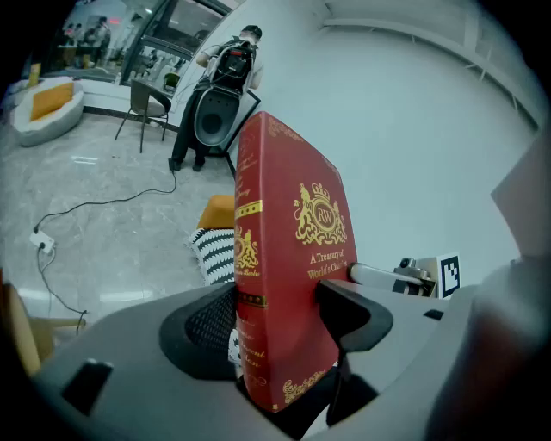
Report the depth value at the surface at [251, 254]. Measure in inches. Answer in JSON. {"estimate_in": 2.8}
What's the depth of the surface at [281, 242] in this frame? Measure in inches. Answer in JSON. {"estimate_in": 3.0}
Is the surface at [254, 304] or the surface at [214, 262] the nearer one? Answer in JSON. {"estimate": "surface at [254, 304]"}
